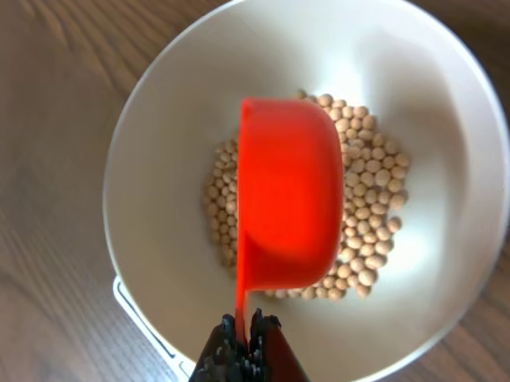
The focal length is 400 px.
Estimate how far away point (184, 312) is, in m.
0.19
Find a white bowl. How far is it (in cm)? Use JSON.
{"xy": [362, 49], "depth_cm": 17.8}
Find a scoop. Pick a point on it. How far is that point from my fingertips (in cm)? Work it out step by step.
Where the fingertips would meet: pixel (234, 358), depth ~ 9.5 cm
Scoop: pixel (291, 173), depth ~ 9.6 cm
Ahead = object depth - fingertip depth = 9.6 - 9.5 = 0.1 cm
Right of the fingertips ~ 1.4 cm
Down from the fingertips ~ -4.4 cm
Distance = sqrt(ahead**2 + right**2 + down**2) = sqrt(0.1**2 + 1.4**2 + (-4.4)**2) = 4.6 cm
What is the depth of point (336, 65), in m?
0.20
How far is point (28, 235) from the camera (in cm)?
35.3
